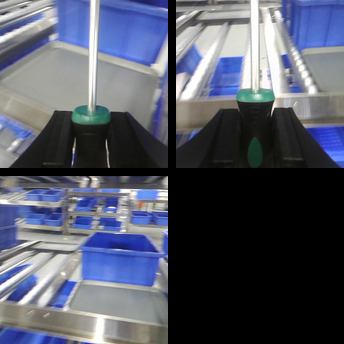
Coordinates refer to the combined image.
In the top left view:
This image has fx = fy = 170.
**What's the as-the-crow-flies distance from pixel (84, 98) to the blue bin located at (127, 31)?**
About 20.3 centimeters

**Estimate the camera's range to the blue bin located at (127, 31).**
About 43.1 centimeters

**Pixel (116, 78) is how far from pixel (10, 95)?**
About 24.7 centimeters

